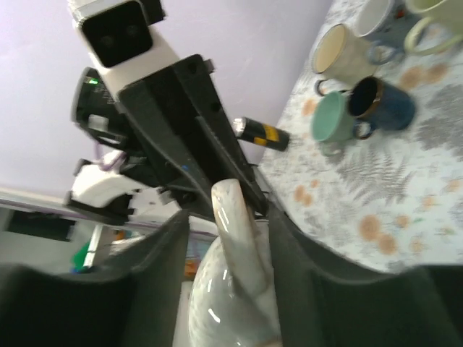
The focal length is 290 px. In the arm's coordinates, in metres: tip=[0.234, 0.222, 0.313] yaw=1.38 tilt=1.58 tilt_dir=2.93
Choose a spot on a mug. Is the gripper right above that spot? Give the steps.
Mug: at (340, 58)
Where the gripper would land: (229, 213)
Offset right in the image ≈ -0.017 m (measured in the arm's xy plane; from this camera angle, the point appears right of the landing spot)
Offset up in the image ≈ 0.382 m
Image right, in the arm's axes = (cos(yaw), sin(yaw)) = (cos(1.38), sin(1.38)) = (0.190, 0.982)
Image up, in the arm's axes = (-sin(yaw), cos(yaw)) = (-0.982, 0.190)
Move = offset right × image right + offset up × image up = -0.017 × (0.190, 0.982) + 0.382 × (-0.982, 0.190) = (-0.378, 0.056) m
Goal = tip + move = (0.234, 0.222) + (-0.378, 0.056) = (-0.144, 0.278) m
Distance to move = √((-0.378)² + 0.056²) = 0.382 m
Lined up (within 0.02 m)? 0.382 ≥ 0.02, so no
